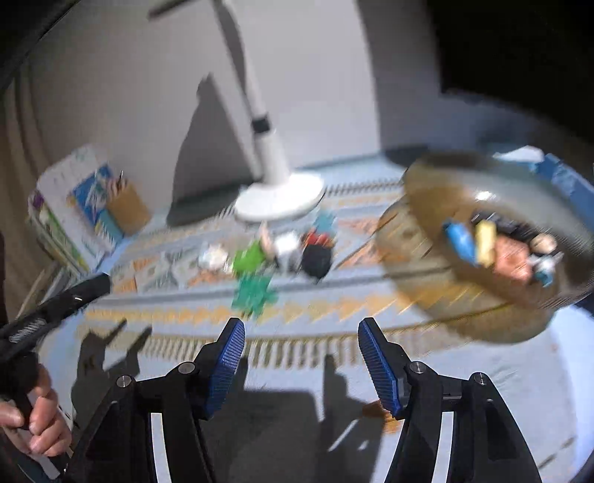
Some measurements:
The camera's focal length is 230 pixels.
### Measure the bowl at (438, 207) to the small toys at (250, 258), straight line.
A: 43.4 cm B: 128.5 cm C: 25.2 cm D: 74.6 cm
C: 25.2 cm

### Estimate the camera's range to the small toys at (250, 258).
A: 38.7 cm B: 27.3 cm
B: 27.3 cm

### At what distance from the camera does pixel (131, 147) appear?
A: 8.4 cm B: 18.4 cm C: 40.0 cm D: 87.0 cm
C: 40.0 cm

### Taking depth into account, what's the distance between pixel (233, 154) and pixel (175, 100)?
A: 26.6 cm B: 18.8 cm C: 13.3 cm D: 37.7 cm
B: 18.8 cm

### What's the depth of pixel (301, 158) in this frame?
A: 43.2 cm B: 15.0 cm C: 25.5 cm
A: 43.2 cm

